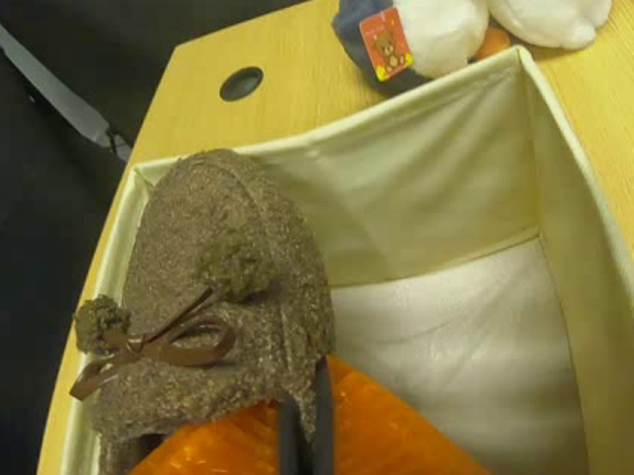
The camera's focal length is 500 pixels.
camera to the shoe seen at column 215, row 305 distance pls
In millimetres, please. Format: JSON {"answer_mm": 138}
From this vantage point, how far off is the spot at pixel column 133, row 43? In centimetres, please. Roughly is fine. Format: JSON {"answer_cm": 74}
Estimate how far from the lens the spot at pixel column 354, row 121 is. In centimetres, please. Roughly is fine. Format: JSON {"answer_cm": 19}
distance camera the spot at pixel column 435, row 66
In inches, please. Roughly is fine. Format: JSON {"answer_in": 14}
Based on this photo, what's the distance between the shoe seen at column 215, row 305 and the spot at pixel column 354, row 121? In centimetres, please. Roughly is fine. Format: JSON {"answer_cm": 10}
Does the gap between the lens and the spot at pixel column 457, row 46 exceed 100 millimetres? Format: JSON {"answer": true}
